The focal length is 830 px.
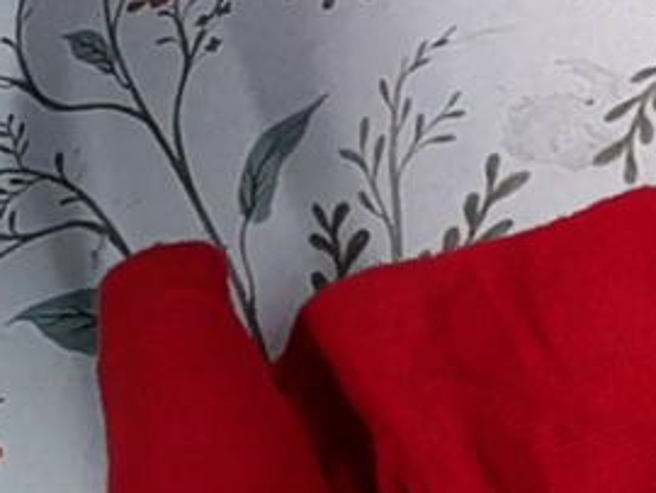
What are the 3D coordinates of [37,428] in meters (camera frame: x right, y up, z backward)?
(-0.052, -0.033, -0.141)

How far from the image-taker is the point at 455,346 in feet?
0.351

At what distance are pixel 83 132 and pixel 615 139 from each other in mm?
115

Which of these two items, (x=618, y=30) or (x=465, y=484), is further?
(x=618, y=30)

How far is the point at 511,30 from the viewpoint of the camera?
0.145 metres

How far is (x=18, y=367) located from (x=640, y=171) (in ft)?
0.384

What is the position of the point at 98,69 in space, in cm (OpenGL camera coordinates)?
(-5.5, 4.3, -19.2)

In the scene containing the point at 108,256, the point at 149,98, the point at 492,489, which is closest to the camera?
the point at 492,489

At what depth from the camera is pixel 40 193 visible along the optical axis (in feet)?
0.577

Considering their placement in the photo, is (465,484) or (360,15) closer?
(465,484)

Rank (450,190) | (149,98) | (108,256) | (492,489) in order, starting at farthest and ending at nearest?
(149,98), (108,256), (450,190), (492,489)

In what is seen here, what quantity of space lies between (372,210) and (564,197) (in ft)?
0.104

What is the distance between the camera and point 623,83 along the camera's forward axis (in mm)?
130

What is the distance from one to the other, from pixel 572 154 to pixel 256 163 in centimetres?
5.8

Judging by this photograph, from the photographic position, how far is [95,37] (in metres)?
0.200

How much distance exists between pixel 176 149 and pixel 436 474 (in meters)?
0.094

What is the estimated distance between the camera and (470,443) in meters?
0.098

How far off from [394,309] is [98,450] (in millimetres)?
58

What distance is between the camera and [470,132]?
0.137 m

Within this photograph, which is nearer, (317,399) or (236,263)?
(317,399)

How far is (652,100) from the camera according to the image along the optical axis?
0.126 meters

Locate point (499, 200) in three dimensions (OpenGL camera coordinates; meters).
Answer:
(0.027, 0.007, -0.128)

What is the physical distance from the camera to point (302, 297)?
133mm
